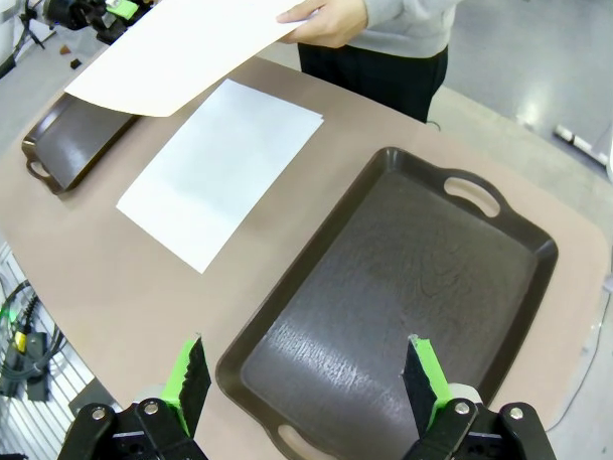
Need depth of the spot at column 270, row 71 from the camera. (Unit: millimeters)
623 mm

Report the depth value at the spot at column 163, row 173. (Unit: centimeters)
55.5 cm

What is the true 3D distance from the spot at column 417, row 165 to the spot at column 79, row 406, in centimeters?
71.7 cm

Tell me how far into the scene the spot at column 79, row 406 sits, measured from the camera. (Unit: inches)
20.9 in

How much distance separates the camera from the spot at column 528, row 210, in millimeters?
452 mm

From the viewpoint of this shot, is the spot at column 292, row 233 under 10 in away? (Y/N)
N

